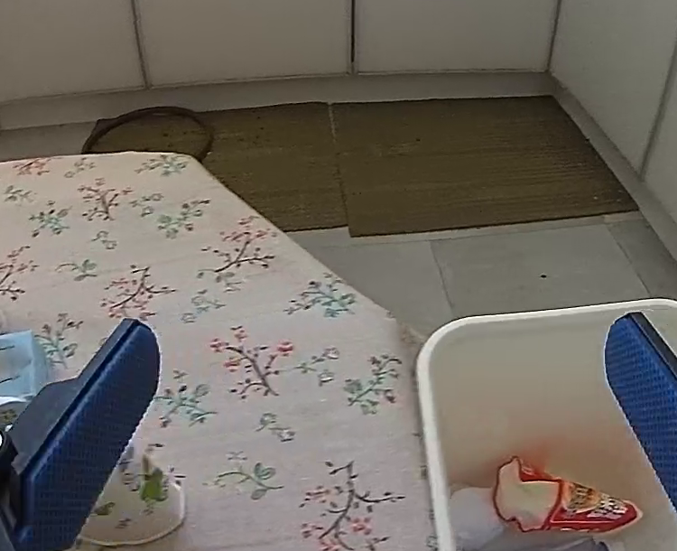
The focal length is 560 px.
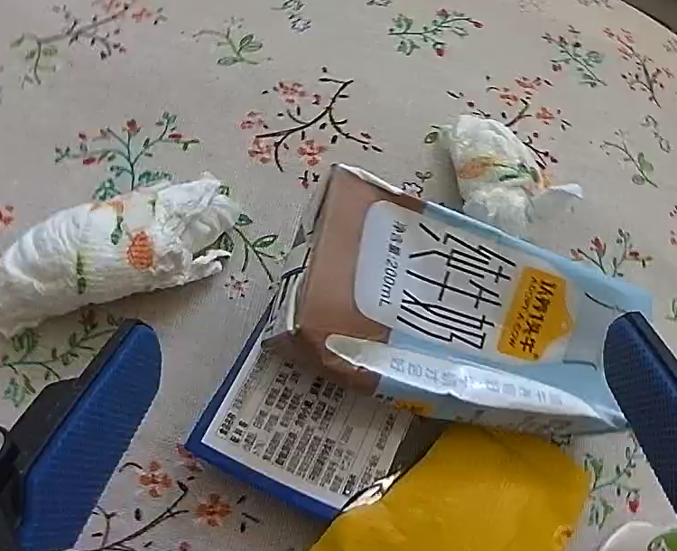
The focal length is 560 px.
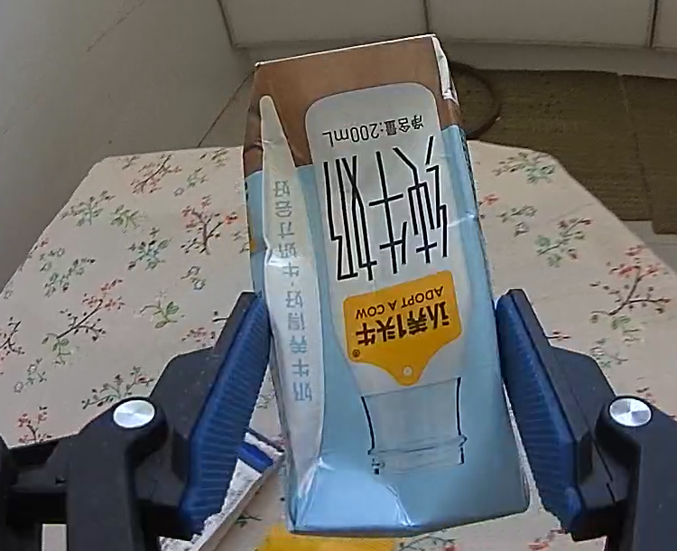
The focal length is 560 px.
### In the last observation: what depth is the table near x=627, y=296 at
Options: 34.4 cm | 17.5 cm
34.4 cm

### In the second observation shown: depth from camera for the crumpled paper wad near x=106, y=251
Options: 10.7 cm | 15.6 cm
15.6 cm

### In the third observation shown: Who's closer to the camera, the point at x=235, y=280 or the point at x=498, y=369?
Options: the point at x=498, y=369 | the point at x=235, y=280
the point at x=498, y=369

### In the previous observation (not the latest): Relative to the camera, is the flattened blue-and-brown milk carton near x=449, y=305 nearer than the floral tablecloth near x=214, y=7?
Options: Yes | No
Yes

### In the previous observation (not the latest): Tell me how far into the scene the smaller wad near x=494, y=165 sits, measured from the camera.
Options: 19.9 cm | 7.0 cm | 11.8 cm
19.9 cm

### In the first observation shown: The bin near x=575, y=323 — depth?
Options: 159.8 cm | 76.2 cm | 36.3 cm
36.3 cm

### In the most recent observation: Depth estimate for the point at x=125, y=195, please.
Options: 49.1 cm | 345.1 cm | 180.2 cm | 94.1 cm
49.1 cm

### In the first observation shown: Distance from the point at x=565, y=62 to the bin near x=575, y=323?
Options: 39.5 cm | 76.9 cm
76.9 cm

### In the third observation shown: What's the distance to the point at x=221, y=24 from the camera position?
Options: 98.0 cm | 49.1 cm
98.0 cm

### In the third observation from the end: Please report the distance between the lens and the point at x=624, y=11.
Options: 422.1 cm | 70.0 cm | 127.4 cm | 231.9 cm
70.0 cm

